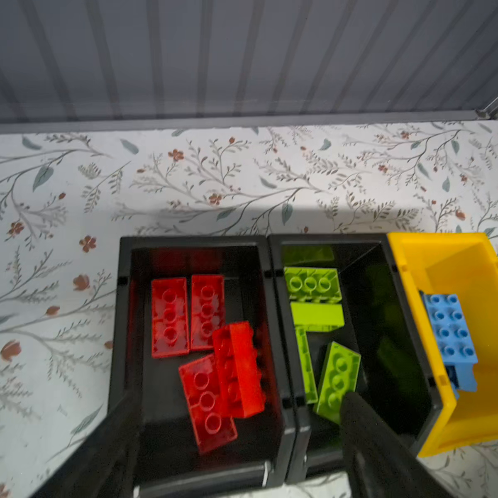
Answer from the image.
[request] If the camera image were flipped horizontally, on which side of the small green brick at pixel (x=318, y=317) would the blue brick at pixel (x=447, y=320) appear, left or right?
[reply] left
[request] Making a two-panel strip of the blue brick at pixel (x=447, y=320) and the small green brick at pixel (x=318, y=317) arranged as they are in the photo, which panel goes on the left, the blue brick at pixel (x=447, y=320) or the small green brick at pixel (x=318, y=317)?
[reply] the small green brick
